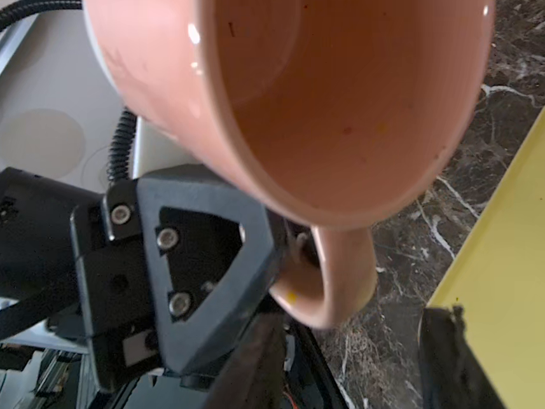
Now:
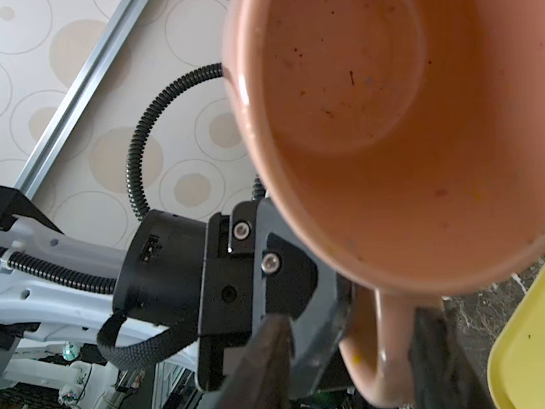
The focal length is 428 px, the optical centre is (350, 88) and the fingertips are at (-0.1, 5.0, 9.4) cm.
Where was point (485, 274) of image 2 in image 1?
[395, 196]
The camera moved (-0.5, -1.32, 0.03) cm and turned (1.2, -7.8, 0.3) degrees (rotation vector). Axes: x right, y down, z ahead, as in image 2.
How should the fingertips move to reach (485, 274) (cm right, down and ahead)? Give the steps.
In image 1: (395, 196)
Lens distortion: small
Without the rotation = (395, 196) rotated by (-1.2, 7.8, -0.3) degrees = (456, 208)
Shift in y = 208 - 274 = -66 px
Pixels from centre = 208 - 88 = 120 px
Depth = (focal length * move down - pixels from centre * move ahead) / shift = (428 * (-1.32) - 120 * 0.03) / (-66) = (-564.96 - 3.6) / (-66) = -568.56 / (-66) = 8.6 cm
Right of the camera ≈ 2.7 cm
Down from the camera ≈ 3.5 cm
Offset = (right, down, depth) - fingertips = (2.7, 3.5, 8.6) - (-0.1, 5.0, 9.4) = (2.8, -1.5, -0.8) cm
Would the fingertips close on that exact spot? maybe
